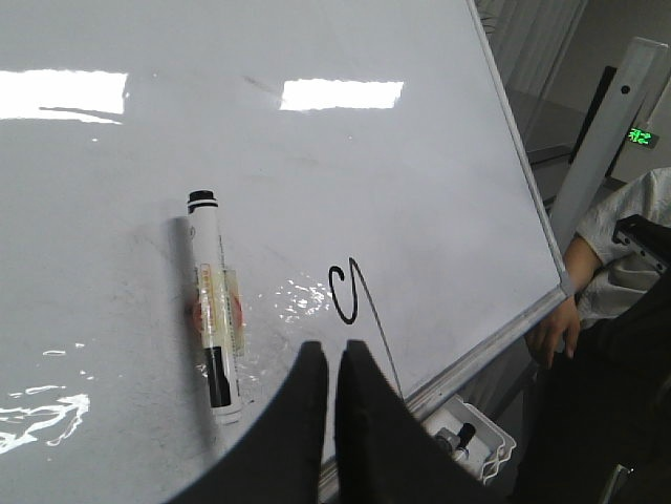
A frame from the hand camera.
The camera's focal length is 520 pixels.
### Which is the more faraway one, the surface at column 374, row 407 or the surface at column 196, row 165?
the surface at column 196, row 165

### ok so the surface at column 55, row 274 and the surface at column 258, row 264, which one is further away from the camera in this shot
the surface at column 258, row 264

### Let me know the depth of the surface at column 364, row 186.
0.409 m

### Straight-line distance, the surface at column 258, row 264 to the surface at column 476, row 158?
0.332 m

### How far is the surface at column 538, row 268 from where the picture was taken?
0.619 m

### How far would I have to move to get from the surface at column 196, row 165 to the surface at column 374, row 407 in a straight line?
0.240 m

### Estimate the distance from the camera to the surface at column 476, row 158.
0.561 m

